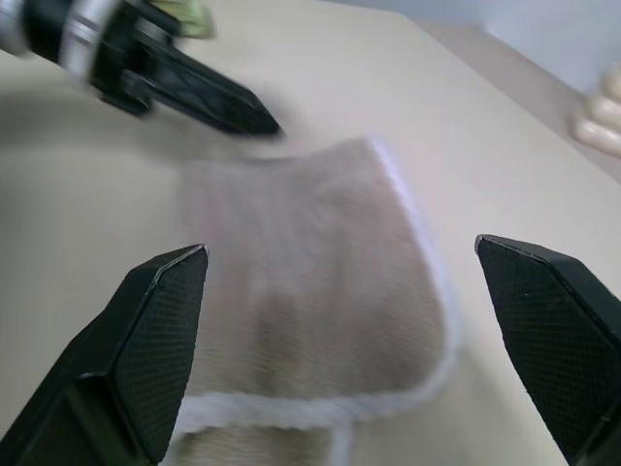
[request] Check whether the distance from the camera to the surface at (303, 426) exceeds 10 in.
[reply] no
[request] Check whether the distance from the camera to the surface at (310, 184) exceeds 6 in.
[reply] yes
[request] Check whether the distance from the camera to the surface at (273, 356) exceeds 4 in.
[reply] yes
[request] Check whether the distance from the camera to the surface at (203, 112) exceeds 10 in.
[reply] no
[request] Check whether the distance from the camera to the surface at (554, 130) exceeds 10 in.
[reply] yes
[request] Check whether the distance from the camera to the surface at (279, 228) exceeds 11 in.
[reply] no
